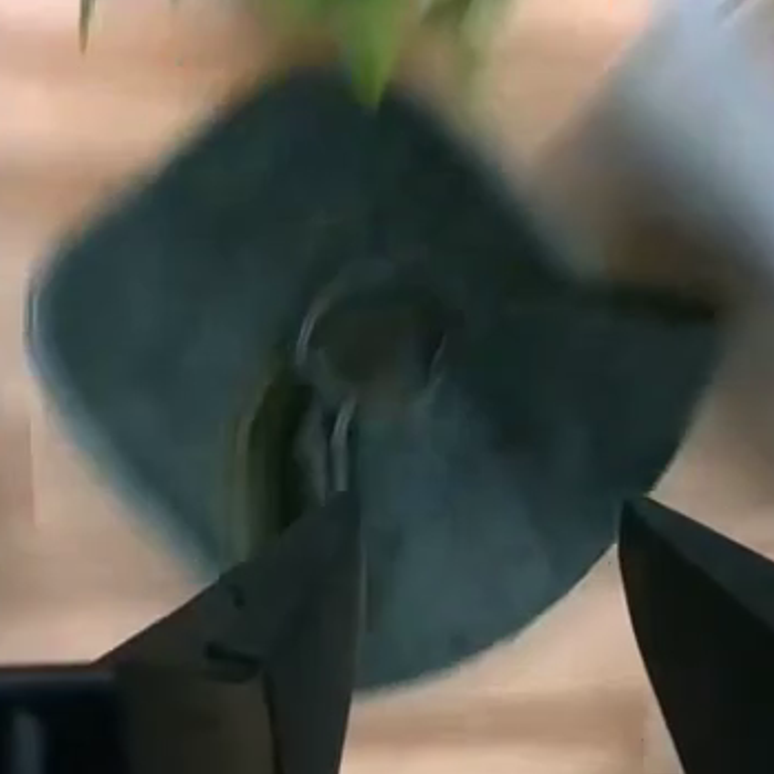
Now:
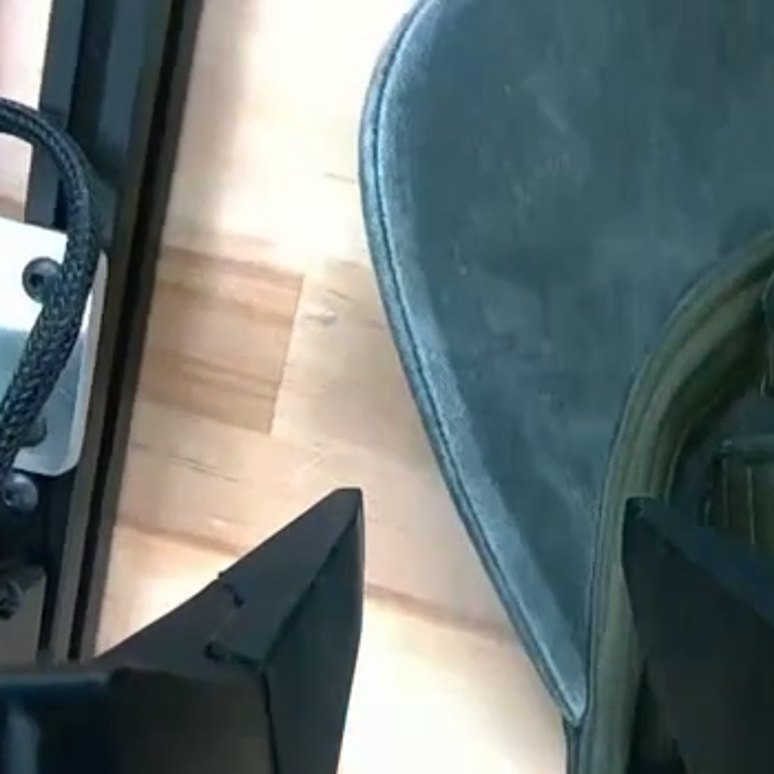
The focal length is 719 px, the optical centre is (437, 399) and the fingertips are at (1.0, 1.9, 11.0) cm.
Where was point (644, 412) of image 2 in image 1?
[233, 440]
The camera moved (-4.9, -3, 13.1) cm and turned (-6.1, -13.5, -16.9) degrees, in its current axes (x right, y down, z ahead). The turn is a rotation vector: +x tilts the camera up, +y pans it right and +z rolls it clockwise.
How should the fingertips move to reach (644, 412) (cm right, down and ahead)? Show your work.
In image 1: (233, 440)
Lens distortion: small
With the camera's turn undone = (233, 440) rotated by (6.1, 13.5, 16.9) degrees = (413, 329)
Disparity in x = 413 - 644 = -231 px
Pixels from centre = 413 - 437 = -24 px
Depth = (focal length * move right - pixels from centre * move ahead) / disparity = (719 * (-4.9) - (-24) * 13.1) / (-231) = (-3523.1 - (-314.4)) / (-231) = -3208.7 / (-231) = 13.9 cm
Right of the camera = (x - centre x) * depth / focal length = (644 - 437) * 13.9 / 719 = 4.0 cm
Down from the camera = (y - centre y) * depth / focal length = (412 - 399) * 13.9 / 719 = 0.3 cm
From the fingertips = (right, down, depth) - fingertips = (4.0, 0.3, 13.9) - (1.0, 1.9, 11.0) = (3.0, -1.6, 2.9) cm
Would the fingertips close on that exact spot? no
